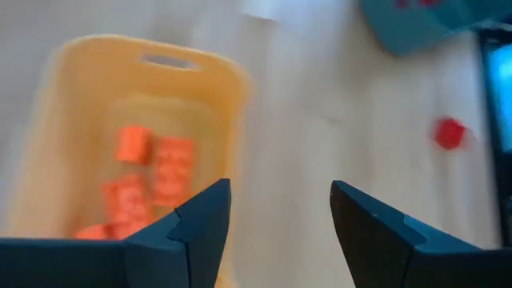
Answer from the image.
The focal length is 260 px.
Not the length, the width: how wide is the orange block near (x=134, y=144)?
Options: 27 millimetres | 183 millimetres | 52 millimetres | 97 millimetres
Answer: 27 millimetres
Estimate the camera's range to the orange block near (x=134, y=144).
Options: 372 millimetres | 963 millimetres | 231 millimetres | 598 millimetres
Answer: 231 millimetres
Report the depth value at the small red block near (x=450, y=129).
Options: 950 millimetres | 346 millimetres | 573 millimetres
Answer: 346 millimetres
